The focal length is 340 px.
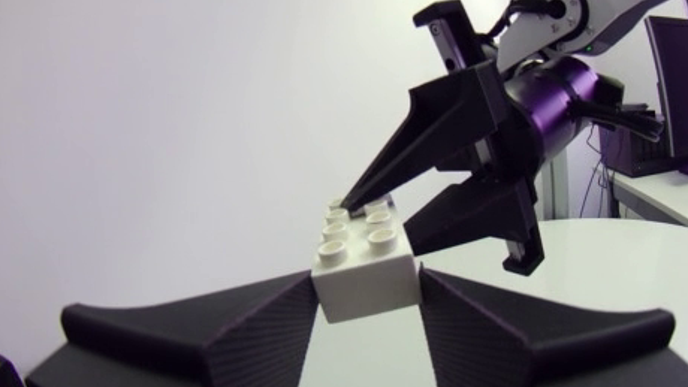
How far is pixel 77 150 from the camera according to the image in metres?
0.48

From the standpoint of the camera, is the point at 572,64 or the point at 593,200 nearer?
the point at 572,64

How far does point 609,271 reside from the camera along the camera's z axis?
45.7 centimetres

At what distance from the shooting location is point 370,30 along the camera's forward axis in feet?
2.39

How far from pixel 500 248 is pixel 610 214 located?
2.719 feet

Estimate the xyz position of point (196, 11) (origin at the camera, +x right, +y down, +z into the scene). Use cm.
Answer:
(-29.4, -35.2, 55.1)

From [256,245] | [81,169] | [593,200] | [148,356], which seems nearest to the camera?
[148,356]

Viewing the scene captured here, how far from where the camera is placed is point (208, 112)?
0.59 metres

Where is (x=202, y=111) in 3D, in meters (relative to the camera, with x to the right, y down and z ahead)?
(-0.266, -0.152, 0.586)

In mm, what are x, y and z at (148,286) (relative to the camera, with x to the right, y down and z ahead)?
(-380, 179, 564)

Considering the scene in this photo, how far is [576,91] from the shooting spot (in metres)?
0.17

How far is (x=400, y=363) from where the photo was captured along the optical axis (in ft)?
1.37

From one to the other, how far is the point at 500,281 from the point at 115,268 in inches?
28.21

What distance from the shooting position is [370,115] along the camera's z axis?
0.75 m

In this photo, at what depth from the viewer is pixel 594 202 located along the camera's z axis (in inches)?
43.14

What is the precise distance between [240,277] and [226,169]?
0.703ft

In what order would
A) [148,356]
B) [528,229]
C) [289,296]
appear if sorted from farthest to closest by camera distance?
[528,229]
[289,296]
[148,356]

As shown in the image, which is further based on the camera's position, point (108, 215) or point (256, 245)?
point (256, 245)

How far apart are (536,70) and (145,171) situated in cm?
61.0

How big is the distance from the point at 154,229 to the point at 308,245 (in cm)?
31.9

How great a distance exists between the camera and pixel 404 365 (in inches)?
16.17

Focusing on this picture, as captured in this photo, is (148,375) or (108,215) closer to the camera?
(148,375)

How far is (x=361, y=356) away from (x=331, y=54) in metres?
0.59
